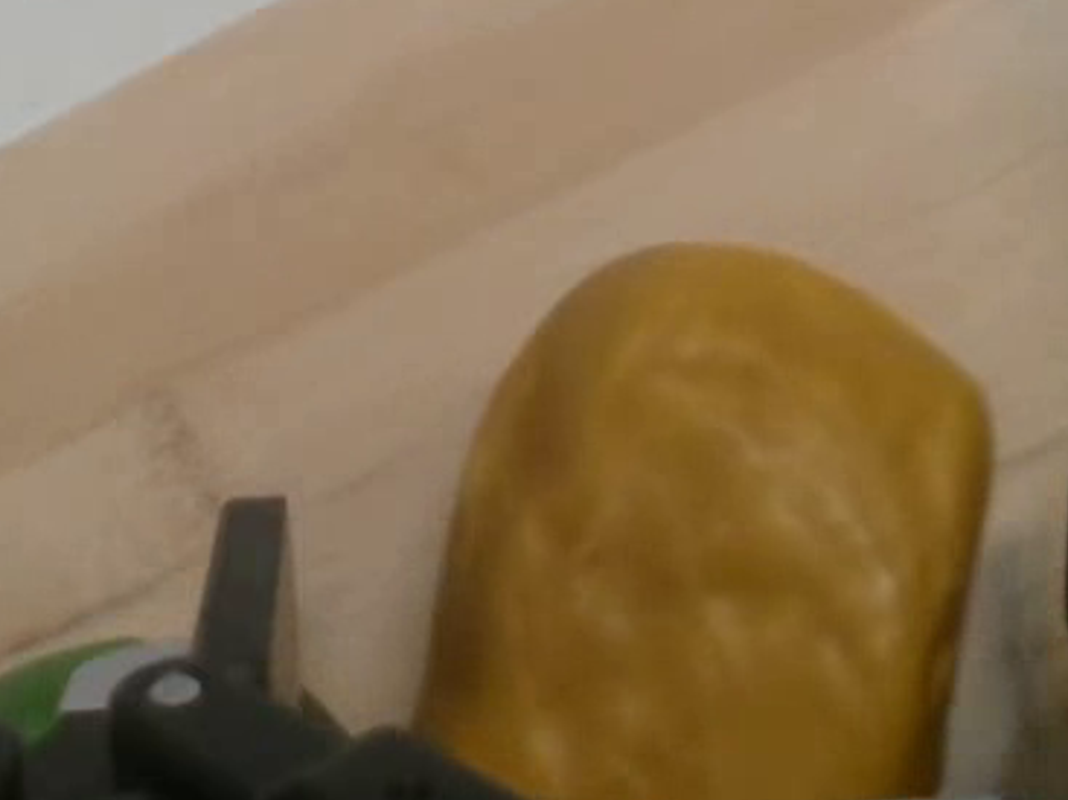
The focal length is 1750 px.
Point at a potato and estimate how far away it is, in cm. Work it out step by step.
Location: (714, 519)
Endpoints: (456, 502), (970, 590)
Apparent span = √((970 - 456)² + (590 - 502)²) = 521 px
Actual span ≈ 5.7 cm
Depth = focal length × actual span / apparent span = 1750 × 5.7 / 521 = 19.1 cm
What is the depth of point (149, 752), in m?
0.124
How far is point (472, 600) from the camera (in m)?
0.200
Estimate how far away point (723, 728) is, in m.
0.184
